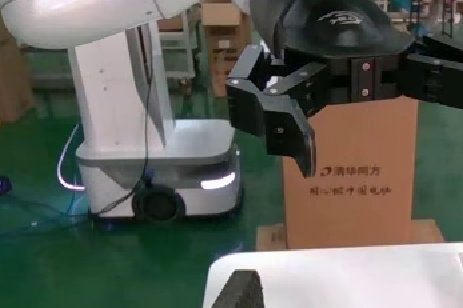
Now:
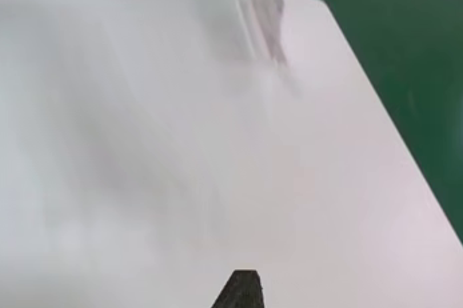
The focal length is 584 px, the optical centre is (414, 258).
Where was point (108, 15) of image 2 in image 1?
[351, 285]
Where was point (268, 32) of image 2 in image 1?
out of view
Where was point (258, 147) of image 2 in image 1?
out of view
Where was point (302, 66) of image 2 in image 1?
out of view
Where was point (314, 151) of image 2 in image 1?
out of view
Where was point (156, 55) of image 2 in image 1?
out of view
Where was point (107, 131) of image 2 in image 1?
out of view
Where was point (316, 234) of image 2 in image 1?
out of view
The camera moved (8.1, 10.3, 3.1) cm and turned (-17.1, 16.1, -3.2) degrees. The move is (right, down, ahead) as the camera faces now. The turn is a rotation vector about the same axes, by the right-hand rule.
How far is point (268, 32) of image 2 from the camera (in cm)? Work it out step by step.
Same point in image 1: out of view, so can't triangulate
Estimated depth ≈ 83.8 cm
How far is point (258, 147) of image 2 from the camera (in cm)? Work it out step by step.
Same point in image 1: out of view, so can't triangulate
Estimated depth ≈ 68.4 cm
